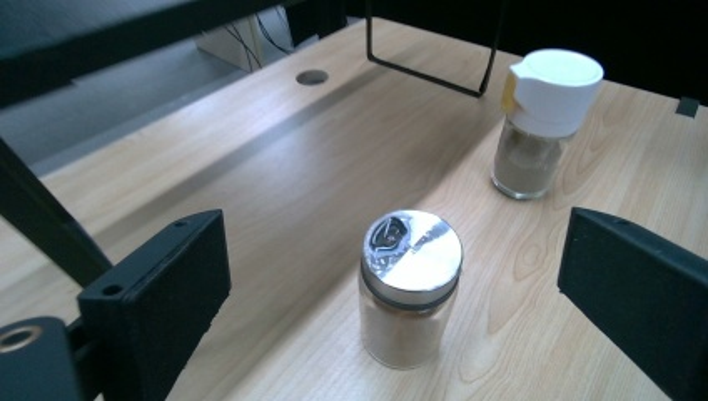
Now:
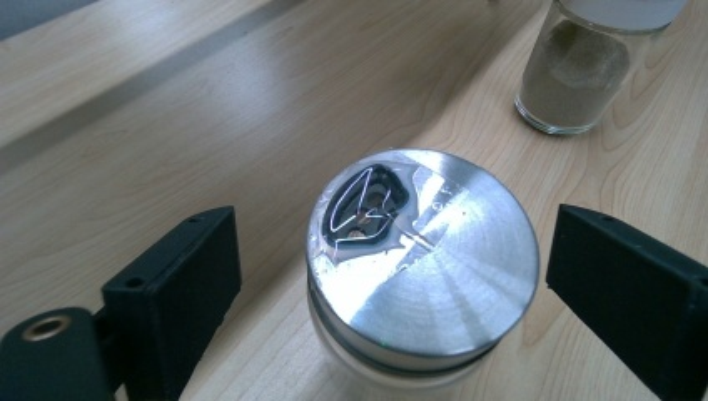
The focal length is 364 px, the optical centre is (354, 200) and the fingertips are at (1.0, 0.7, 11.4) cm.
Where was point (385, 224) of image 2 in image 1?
[397, 242]
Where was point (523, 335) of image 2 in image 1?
[488, 326]
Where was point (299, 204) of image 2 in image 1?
[344, 242]
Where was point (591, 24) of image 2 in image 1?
[528, 133]
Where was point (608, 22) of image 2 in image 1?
[538, 133]
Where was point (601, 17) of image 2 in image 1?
[533, 128]
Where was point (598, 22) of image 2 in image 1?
[532, 132]
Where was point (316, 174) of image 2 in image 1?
[354, 223]
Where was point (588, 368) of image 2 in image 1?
[528, 348]
